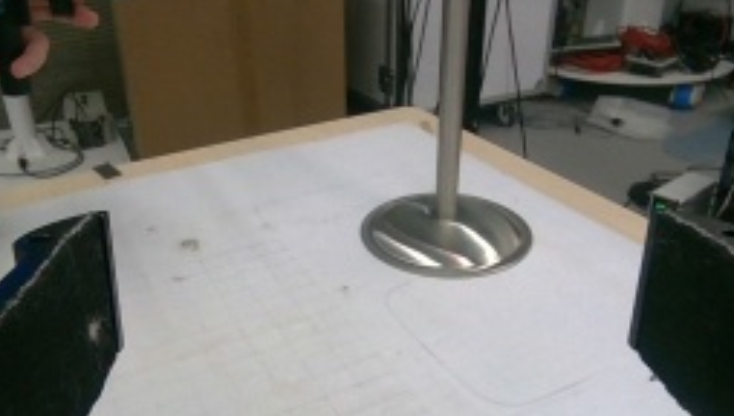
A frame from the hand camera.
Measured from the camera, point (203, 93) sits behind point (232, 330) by 5.1 ft.
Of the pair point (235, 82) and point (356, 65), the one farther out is point (356, 65).
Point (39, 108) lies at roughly 7.9 ft from the camera.
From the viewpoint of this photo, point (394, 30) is 7.4 ft away.
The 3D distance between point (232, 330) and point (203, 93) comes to 5.5 ft.
